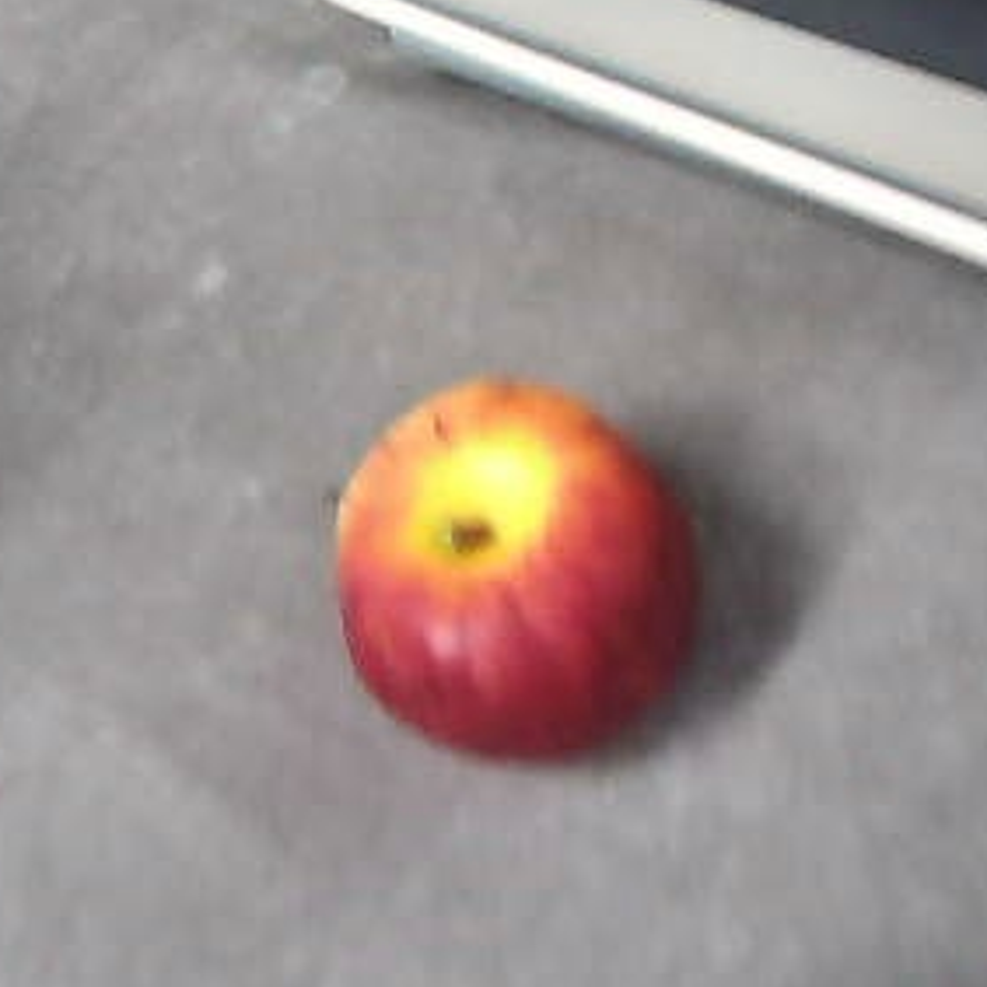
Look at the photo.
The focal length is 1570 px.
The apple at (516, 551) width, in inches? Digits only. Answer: 2.7
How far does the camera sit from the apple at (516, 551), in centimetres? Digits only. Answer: 29.2
